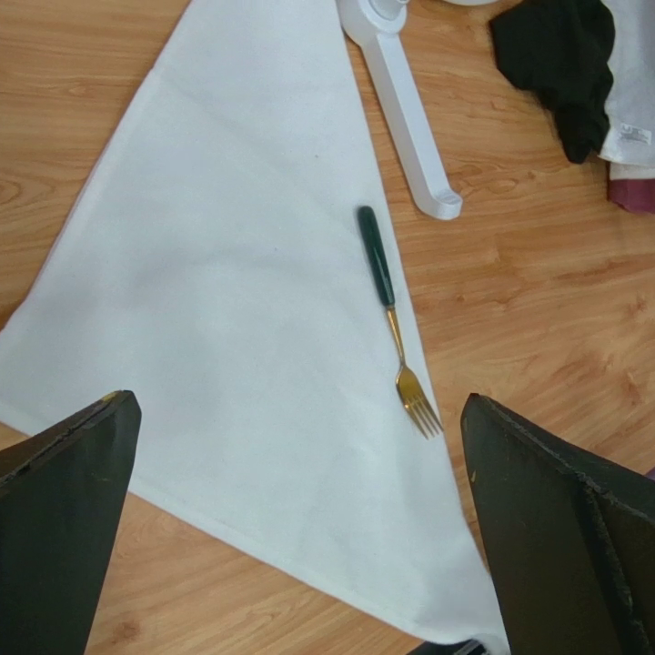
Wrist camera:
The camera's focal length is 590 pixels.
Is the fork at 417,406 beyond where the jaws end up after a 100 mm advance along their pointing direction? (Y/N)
Y
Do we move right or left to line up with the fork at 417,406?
right
